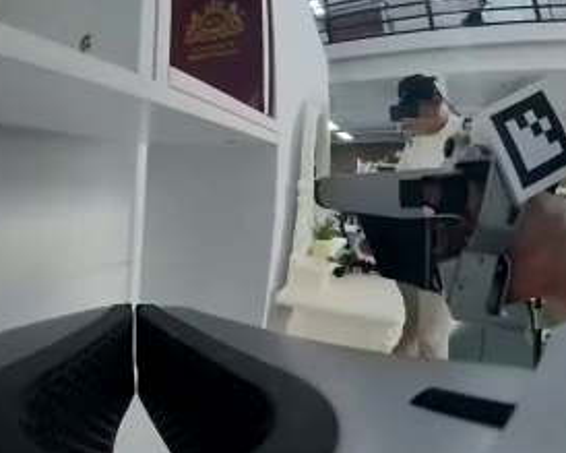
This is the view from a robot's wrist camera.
The spot at <381, 61> is at a depth of 12.6 ft.
The z-distance from the camera to the spot at <335, 232> is 5.5 ft.
Of the spot at <374, 189> and the spot at <360, 263>, the camera is closer to the spot at <374, 189>.
The offset in depth of the spot at <360, 1> relative to the spot at <13, 187> is 11.8 ft.
The distance from the camera to the spot at <71, 135> is 1.2 ft.
A straight line from the spot at <13, 187> to the spot at <374, 189> would be 1.3 ft long.
The actual distance between the spot at <360, 263> and the spot at <360, 1> is close to 12.8 ft.
